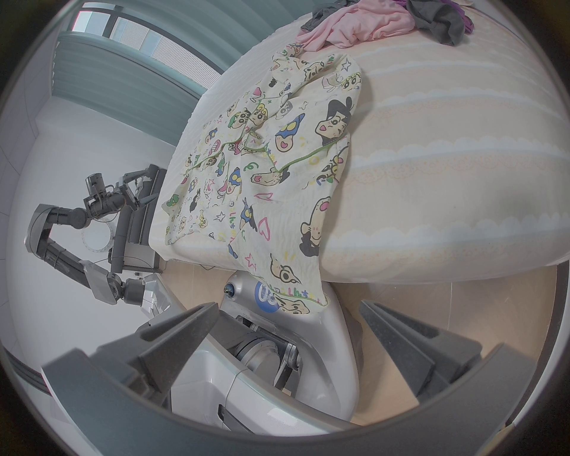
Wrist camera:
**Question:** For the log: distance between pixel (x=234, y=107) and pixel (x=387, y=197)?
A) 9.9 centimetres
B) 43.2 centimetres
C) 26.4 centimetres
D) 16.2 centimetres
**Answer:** B

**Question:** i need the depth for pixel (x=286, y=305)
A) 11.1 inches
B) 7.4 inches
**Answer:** B

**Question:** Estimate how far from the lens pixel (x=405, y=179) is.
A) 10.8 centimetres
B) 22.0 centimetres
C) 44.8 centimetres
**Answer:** A

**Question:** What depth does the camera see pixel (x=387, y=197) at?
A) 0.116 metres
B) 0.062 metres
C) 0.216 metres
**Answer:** A

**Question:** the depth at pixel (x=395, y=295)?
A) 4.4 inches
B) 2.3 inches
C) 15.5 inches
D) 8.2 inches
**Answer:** C

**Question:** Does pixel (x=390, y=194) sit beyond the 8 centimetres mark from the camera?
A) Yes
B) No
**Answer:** A

